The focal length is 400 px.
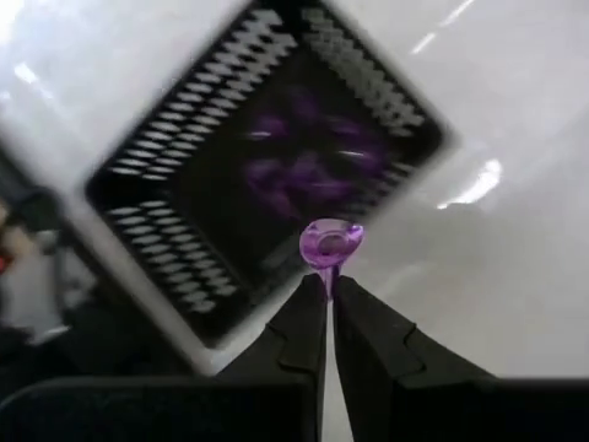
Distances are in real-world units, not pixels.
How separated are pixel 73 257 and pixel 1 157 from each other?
0.09 metres

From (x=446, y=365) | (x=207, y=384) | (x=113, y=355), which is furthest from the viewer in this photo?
(x=113, y=355)

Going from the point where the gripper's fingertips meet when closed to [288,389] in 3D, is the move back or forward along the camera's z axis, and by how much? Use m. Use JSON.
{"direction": "back", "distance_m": 0.075}

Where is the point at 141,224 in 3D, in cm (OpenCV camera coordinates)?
(-8.7, 0.2, 22.5)

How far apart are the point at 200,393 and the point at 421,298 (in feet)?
0.71

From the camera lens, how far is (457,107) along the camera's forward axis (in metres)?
0.22

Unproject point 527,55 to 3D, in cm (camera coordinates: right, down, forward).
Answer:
(12.3, -8.7, 20.9)

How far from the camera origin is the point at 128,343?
250 millimetres

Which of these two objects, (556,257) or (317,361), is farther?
(556,257)

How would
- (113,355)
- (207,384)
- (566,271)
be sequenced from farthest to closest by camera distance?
(113,355) → (566,271) → (207,384)

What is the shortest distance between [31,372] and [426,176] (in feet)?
0.76

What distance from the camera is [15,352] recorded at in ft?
0.64

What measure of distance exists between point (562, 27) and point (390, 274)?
6.21 inches

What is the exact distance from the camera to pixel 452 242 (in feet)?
0.74

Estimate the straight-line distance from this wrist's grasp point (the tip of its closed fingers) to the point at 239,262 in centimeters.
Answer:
14.5

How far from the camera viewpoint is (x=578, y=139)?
20.8 centimetres

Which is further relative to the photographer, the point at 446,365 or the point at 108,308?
the point at 108,308

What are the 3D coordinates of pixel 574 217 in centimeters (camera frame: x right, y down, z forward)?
(15.0, -0.2, 21.1)

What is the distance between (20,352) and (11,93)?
0.605 ft

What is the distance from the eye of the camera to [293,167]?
236 millimetres

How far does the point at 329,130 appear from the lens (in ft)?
0.75

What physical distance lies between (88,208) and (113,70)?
4.05 inches

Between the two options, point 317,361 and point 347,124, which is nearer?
point 317,361

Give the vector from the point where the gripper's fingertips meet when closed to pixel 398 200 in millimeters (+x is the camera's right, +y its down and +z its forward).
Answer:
(50, -32, 121)

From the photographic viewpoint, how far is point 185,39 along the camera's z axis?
24.7 centimetres

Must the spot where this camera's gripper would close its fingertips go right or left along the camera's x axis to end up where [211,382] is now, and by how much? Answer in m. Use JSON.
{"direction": "left", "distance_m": 0.017}

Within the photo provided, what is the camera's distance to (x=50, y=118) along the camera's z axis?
0.27 m
